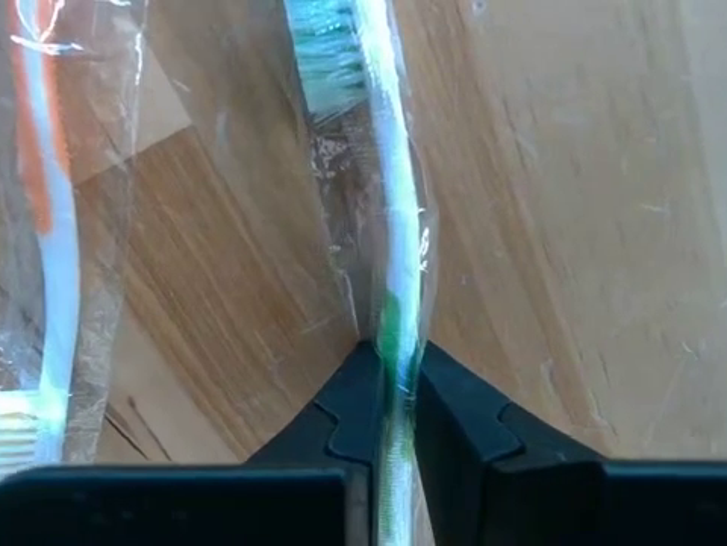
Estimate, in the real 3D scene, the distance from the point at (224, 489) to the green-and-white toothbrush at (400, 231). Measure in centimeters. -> 6.3 cm
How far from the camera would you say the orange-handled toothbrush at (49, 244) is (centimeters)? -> 8.5 cm
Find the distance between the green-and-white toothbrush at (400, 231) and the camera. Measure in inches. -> 3.6 in
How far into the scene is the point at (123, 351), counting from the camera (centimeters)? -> 9.9 cm
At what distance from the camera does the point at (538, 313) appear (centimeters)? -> 10.5 cm
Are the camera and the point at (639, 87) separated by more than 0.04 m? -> yep
